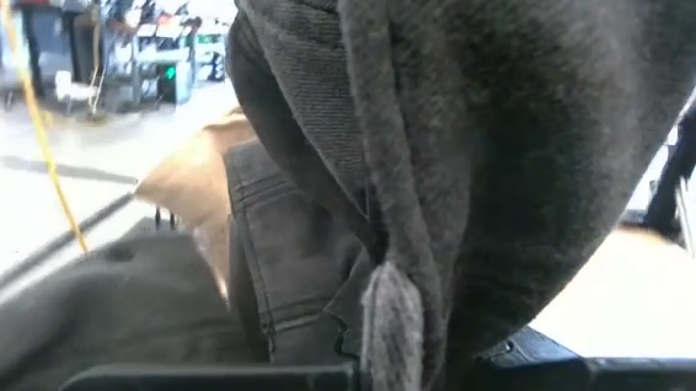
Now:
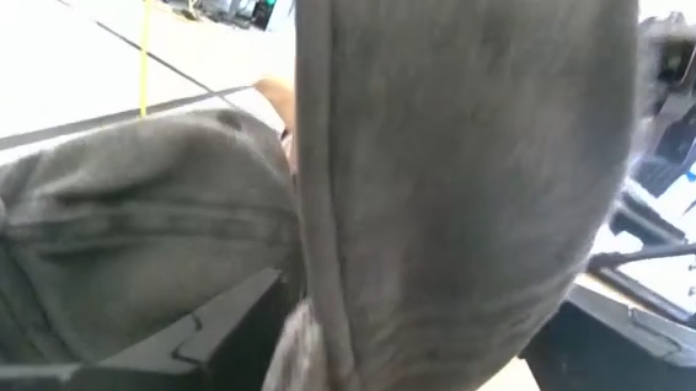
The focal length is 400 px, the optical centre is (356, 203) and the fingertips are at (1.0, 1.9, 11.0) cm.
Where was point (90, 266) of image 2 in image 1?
out of view
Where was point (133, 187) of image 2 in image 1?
[23, 361]
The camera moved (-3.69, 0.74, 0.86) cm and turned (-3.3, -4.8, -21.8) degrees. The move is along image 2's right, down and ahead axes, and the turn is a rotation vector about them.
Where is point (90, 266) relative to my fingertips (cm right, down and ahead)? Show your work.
Same point in image 1: out of view, so can't triangulate
Depth by eye ≈ 12.5 cm
Right of the camera = (x − centre x) × depth ÷ focal length = (90 − 356) × 12.5 ÷ 400 = -8.3 cm
Down from the camera = (y − centre y) × depth ÷ focal length = (266 − 203) × 12.5 ÷ 400 = 2.0 cm
From the fingertips = (right, down, depth) − fingertips = (-8.3, 2.0, 12.5) − (1.0, 1.9, 11.0) = (-9.3, 0.1, 1.5) cm
Between the fingers? no
